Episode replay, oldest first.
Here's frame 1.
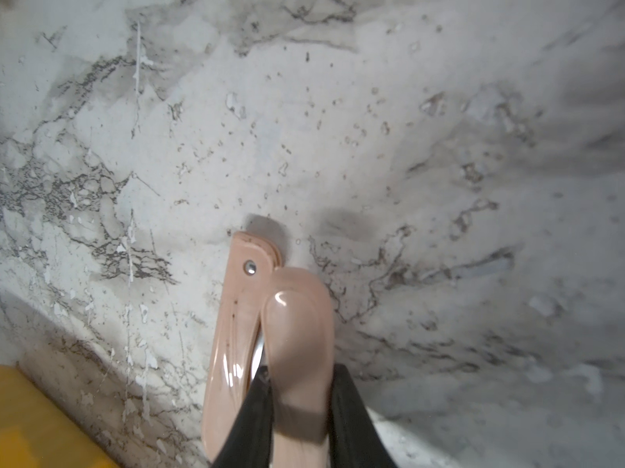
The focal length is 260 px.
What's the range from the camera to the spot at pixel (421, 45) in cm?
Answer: ~8.1 centimeters.
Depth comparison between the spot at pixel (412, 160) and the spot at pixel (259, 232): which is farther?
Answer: The spot at pixel (259, 232).
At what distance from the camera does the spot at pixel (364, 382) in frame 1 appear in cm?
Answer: ~9.6 centimeters.
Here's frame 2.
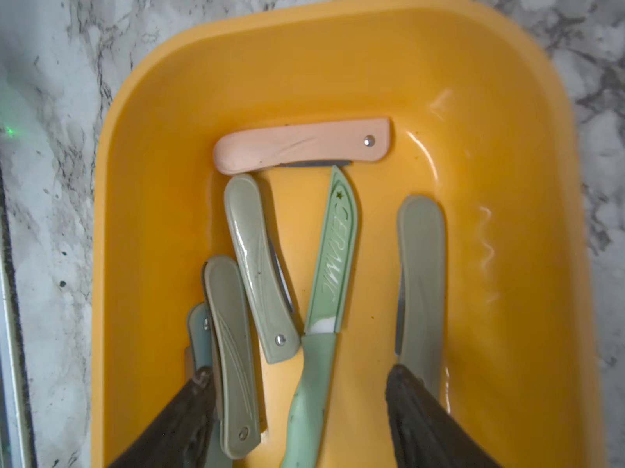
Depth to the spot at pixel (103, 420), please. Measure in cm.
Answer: ~9.1 centimeters.
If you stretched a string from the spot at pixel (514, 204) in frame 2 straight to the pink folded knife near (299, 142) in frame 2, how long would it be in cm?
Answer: ~9.7 centimeters.
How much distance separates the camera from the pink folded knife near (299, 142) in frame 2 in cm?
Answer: ~14.2 centimeters.
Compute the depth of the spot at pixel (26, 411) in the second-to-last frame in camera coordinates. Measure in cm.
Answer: ~16.7 centimeters.
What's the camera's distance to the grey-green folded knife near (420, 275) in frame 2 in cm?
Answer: ~13.2 centimeters.
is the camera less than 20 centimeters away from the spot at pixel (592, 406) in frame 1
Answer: Yes.
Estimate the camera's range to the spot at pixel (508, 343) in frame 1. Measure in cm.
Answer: ~8.1 centimeters.
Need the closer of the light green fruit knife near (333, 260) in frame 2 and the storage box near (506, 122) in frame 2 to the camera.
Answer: The storage box.
